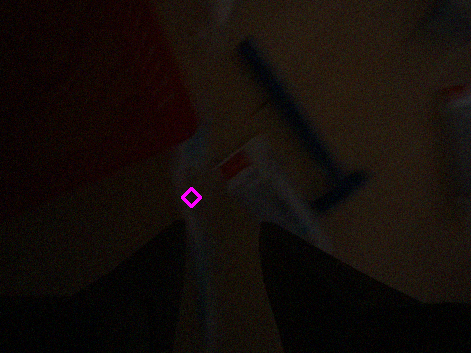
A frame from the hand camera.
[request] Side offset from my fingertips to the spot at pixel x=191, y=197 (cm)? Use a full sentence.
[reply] The side-to-side move that centers the gripper on the spot at pixel x=191, y=197 is 1.1 centimetres to the left.
